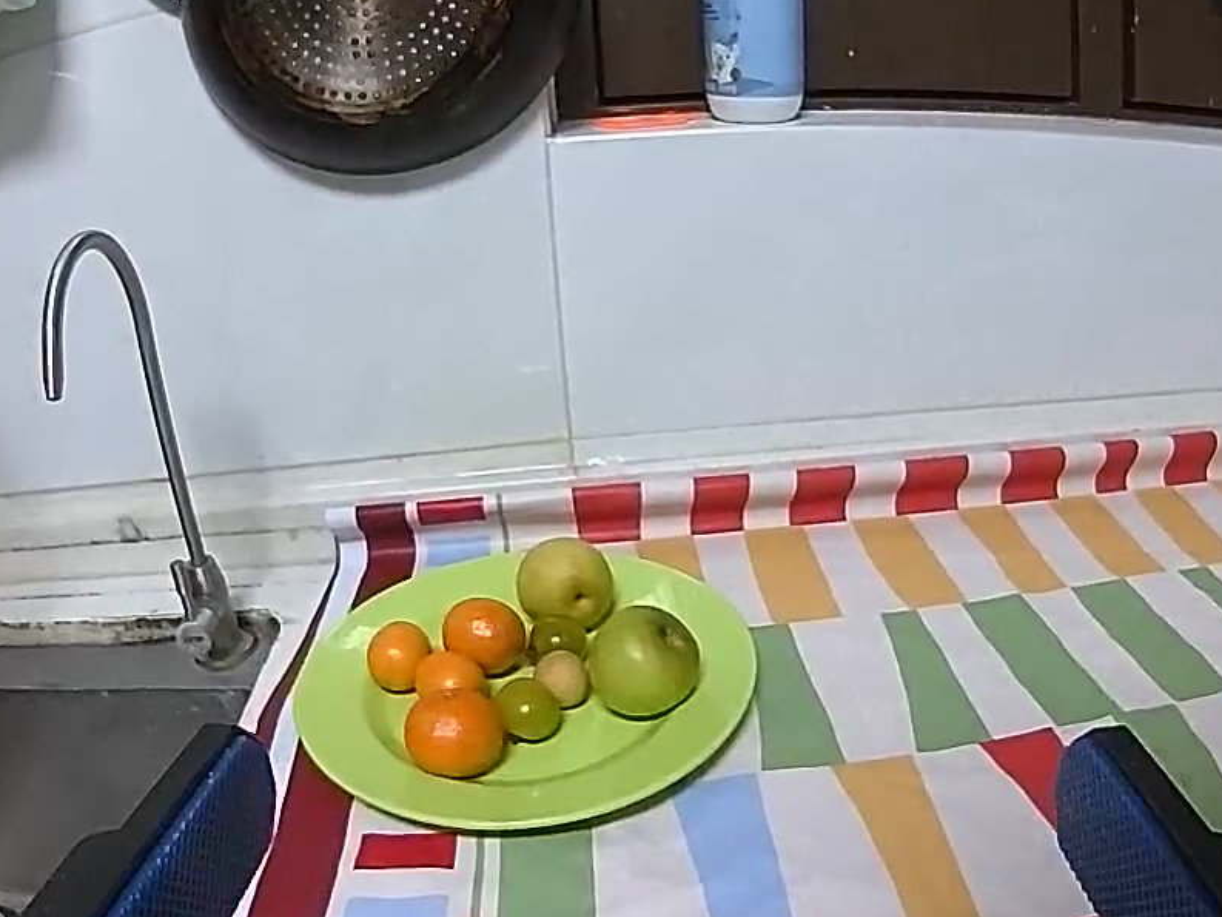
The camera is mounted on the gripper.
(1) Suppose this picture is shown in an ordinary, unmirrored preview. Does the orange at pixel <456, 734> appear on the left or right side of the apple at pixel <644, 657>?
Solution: left
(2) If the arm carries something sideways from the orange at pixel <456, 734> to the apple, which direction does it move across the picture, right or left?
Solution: right
